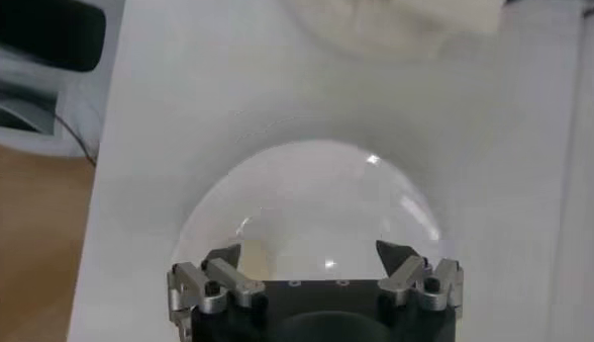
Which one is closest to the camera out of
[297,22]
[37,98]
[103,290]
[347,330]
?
[347,330]

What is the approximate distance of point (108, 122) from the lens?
1.187ft

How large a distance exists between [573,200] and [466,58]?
24.3cm

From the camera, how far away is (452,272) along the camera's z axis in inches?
6.63

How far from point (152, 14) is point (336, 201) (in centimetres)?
29.9

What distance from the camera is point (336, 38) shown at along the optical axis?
40.2 centimetres

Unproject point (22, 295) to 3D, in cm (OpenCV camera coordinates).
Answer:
(-84.0, 38.2, 100.2)

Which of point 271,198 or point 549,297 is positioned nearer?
point 271,198

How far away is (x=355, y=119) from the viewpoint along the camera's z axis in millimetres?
406

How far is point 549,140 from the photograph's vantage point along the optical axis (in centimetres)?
44.6

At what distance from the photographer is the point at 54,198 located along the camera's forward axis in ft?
3.36

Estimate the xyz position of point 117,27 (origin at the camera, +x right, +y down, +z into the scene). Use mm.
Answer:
(-453, -361, 833)

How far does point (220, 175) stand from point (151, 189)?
0.253ft

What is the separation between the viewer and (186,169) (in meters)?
0.37

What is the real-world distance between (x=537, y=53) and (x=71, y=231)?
48.58 inches

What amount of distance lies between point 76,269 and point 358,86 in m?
1.07

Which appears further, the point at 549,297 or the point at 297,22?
the point at 549,297

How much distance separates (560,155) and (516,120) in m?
0.08

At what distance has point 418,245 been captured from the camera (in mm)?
392

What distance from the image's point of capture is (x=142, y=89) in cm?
36.9

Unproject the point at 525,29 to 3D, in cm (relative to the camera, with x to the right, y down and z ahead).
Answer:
(30.8, -18.9, 44.6)

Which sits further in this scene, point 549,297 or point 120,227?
point 549,297

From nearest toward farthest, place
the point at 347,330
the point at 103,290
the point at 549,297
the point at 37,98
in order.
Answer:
the point at 347,330
the point at 103,290
the point at 549,297
the point at 37,98
